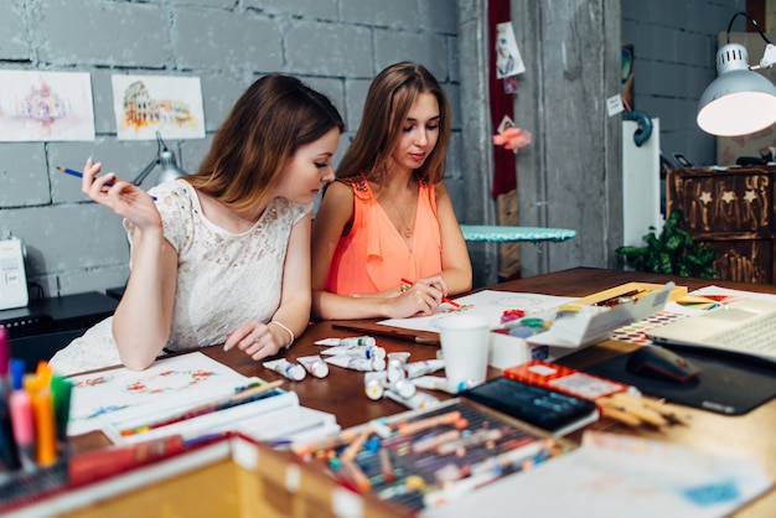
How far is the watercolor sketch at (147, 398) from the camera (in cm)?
98.8
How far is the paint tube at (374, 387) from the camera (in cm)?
90.6
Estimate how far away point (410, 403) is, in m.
0.877
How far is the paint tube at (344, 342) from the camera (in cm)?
122.5
